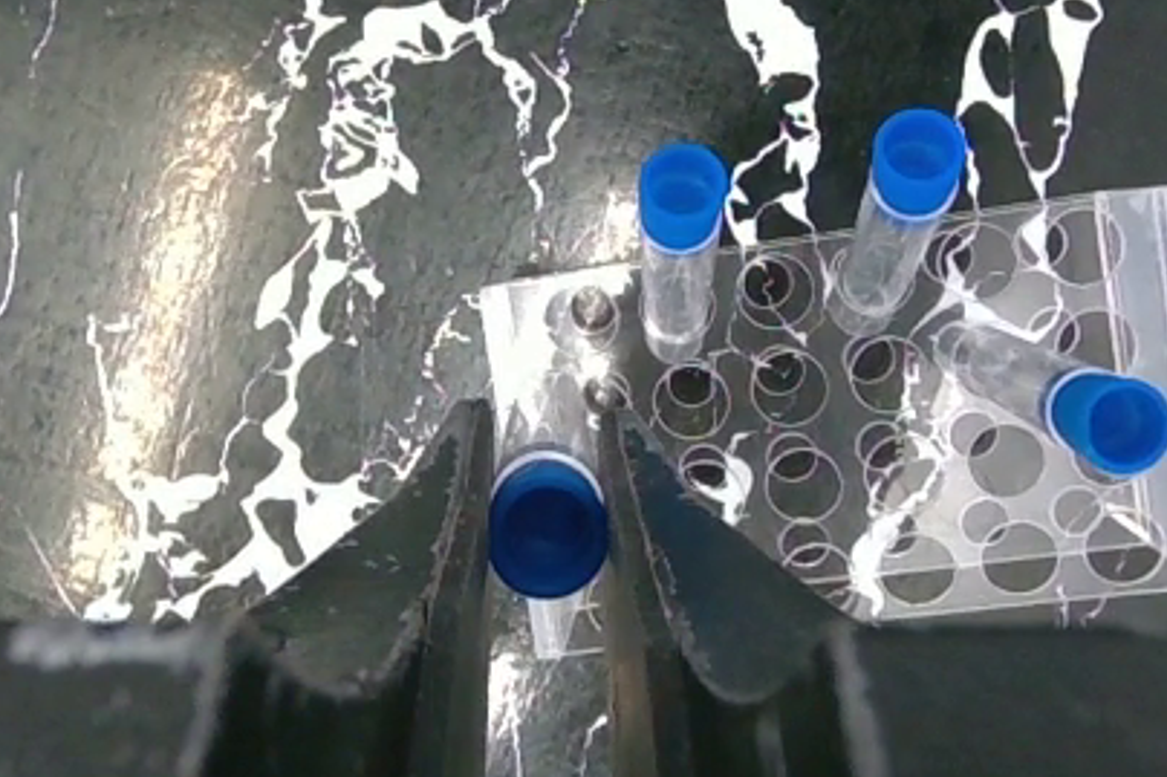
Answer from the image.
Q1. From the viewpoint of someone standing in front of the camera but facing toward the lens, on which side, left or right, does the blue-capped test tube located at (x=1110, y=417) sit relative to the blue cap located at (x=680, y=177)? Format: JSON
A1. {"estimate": "left"}

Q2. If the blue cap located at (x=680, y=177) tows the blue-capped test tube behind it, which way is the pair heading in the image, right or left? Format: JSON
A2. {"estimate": "left"}

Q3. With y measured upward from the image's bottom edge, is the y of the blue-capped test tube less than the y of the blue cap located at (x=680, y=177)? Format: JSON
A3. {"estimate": "yes"}

